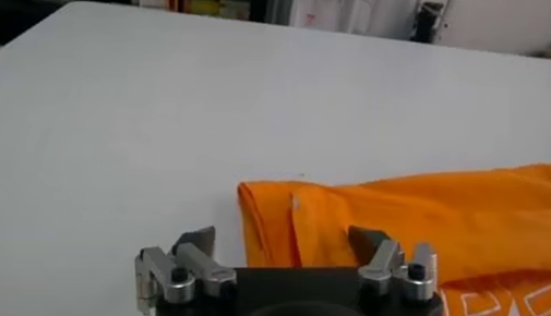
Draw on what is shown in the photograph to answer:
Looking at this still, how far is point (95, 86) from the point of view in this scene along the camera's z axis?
367 mm

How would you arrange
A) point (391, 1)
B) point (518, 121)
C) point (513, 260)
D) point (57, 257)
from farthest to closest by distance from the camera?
point (391, 1)
point (518, 121)
point (513, 260)
point (57, 257)

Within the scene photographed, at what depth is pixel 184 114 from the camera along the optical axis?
35.0 cm

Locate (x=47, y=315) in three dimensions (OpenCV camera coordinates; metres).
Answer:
(-0.114, 0.079, 0.177)

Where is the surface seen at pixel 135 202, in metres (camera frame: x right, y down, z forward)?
(-0.097, 0.031, 0.248)

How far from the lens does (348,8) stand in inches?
60.73

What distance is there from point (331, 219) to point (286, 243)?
0.161 ft

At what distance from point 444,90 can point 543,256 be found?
31.1 cm

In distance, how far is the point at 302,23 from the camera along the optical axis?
156.1 centimetres

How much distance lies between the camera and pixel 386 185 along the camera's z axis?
291 millimetres

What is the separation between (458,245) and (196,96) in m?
0.280

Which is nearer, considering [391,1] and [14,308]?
[14,308]

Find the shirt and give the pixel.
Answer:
[430,218]

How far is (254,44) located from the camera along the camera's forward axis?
1.766ft

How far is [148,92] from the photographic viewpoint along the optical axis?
1.232ft

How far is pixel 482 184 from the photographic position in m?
0.296

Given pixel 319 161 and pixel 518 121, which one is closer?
pixel 319 161

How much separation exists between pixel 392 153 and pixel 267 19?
1.496m
